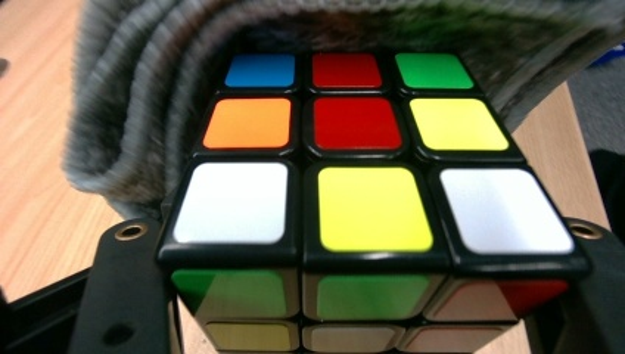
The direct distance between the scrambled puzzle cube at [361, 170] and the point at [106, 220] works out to 20.4 centimeters.
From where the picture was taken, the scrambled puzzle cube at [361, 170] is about 6.7 centimeters away.
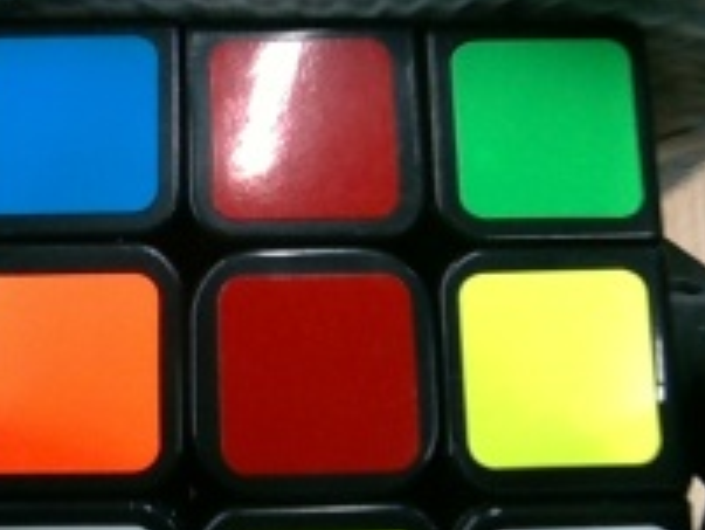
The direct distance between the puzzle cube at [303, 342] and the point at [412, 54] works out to 3.1 centimeters.
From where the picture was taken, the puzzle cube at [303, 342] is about 7.4 centimeters away.
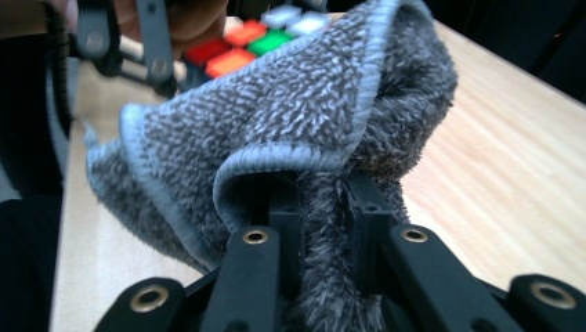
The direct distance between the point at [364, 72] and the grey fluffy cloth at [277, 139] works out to 2.9 centimeters.
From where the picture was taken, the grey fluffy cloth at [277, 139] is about 7.5 centimeters away.
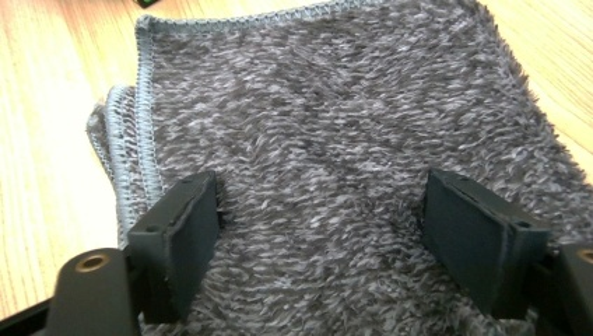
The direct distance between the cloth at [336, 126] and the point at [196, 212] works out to 5.4 centimeters.
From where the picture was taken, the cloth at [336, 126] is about 10.4 centimeters away.
